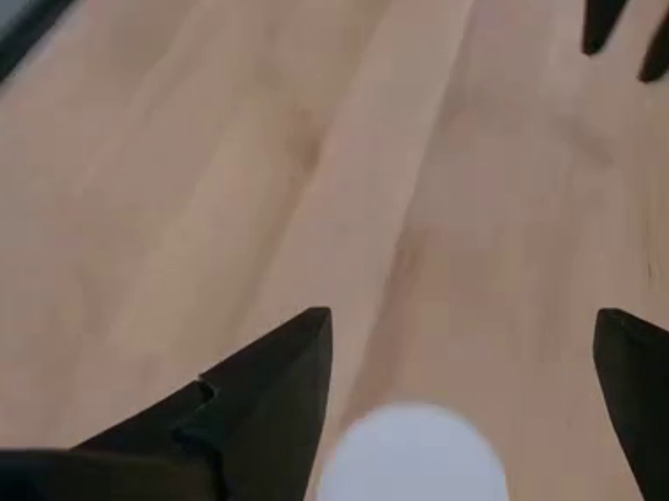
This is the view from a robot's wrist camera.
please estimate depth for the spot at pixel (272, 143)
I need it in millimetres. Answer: 266 millimetres
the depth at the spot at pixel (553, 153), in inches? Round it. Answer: 10 inches
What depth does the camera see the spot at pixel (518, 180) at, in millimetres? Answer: 253 millimetres
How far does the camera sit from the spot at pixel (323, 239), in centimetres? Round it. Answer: 24 centimetres
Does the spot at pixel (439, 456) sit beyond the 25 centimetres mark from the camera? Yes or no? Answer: no
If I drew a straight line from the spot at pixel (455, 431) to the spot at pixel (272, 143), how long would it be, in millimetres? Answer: 167 millimetres
